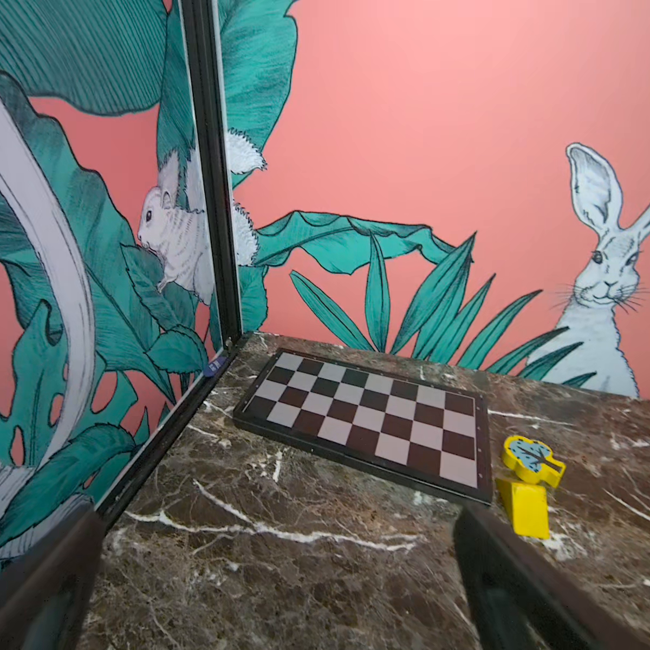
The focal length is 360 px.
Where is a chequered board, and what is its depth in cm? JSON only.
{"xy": [405, 423], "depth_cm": 42.1}
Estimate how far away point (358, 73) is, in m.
0.466
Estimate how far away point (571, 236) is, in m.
0.463
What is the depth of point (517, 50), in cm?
40.7
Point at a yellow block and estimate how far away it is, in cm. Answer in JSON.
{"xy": [524, 497], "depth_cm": 34.5}
